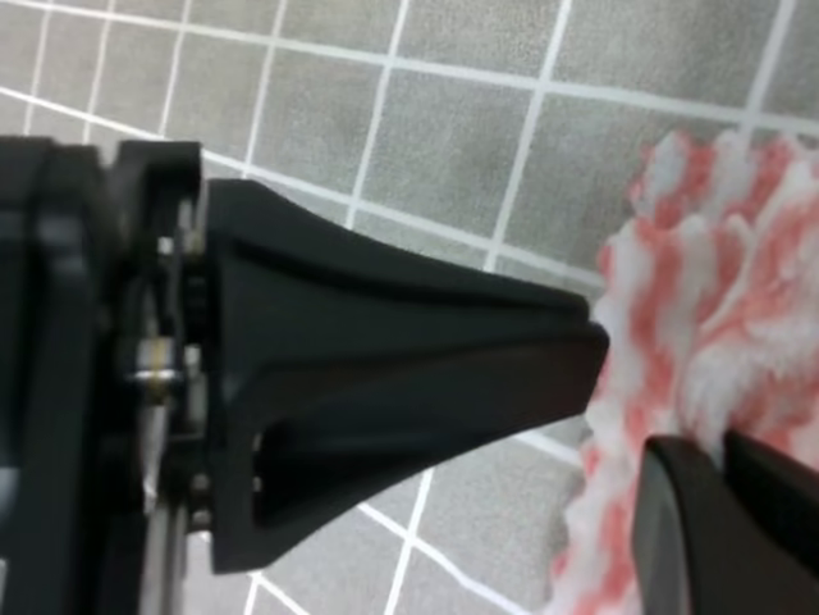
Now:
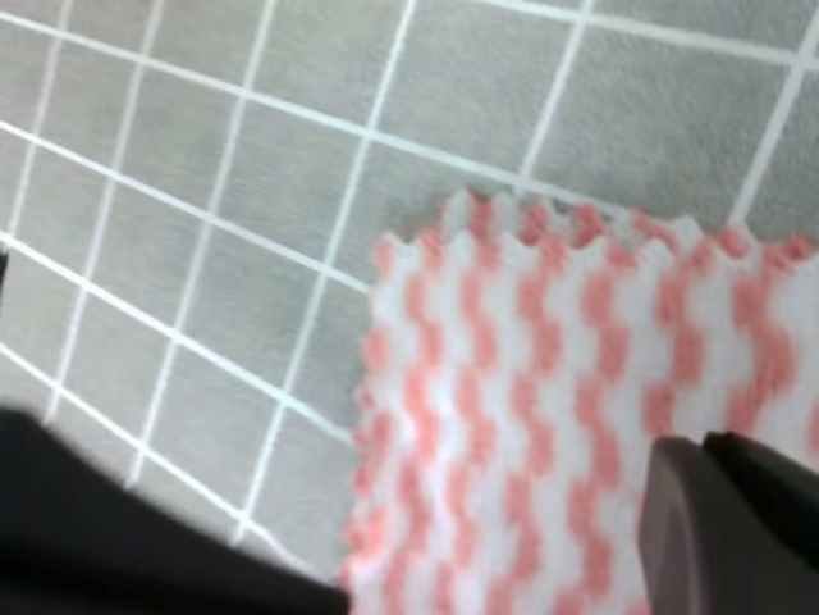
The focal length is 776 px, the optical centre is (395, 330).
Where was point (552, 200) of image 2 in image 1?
[795, 134]
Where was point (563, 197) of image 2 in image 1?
[808, 130]
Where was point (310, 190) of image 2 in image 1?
[472, 159]
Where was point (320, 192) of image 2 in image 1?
[485, 160]
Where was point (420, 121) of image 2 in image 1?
[608, 62]
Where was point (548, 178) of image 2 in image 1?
[786, 109]
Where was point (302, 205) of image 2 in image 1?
[463, 177]
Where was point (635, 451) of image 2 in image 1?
out of view
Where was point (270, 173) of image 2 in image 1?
[423, 146]
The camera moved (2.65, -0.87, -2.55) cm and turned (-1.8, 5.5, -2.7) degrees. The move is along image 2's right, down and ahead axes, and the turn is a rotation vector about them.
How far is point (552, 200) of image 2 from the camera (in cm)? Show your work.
In image 1: (795, 134)
Lens distortion: small
Corrected for the turn = (795, 134) rotated by (1.8, -5.5, 2.7) degrees = (716, 134)
Parallax in x = 716 - 552 = 164 px
Pixels from centre = 716 - 395 = 321 px
Depth = (focal length · move right - pixels from centre · move ahead) / parallax = (776 · 2.65 - 321 · (-2.55)) / 164 = (2056.4 - (-818.55)) / 164 = 2874.95 / 164 = 17.5 cm
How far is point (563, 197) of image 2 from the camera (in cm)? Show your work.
In image 1: (808, 130)
Lens distortion: small
Corrected for the turn = (808, 130) rotated by (1.8, -5.5, 2.7) degrees = (729, 131)
Parallax in x = 729 - 563 = 166 px
Pixels from centre = 729 - 395 = 334 px
Depth = (focal length · move right - pixels from centre · move ahead) / parallax = (776 · 2.65 - 334 · (-2.55)) / 166 = (2056.4 - (-851.7)) / 166 = 2908.1 / 166 = 17.5 cm
